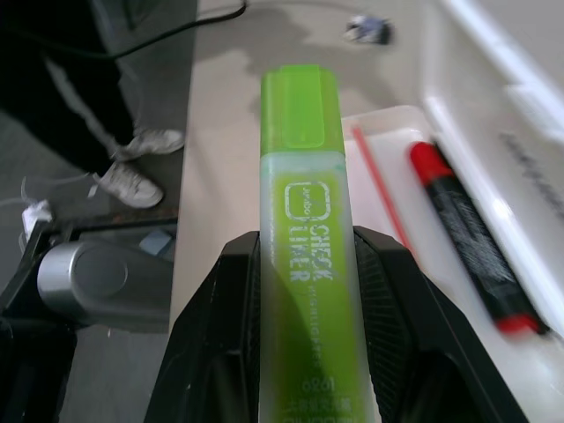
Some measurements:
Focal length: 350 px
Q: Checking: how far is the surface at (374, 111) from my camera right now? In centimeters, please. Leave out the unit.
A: 25.5
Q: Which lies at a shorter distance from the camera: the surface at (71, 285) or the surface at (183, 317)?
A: surface at (183, 317)
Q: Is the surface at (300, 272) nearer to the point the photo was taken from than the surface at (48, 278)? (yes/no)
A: yes
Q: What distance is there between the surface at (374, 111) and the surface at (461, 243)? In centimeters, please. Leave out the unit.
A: 11.5
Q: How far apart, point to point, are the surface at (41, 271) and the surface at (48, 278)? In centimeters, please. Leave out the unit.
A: 1.0
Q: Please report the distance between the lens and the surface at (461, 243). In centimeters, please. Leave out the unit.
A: 19.4
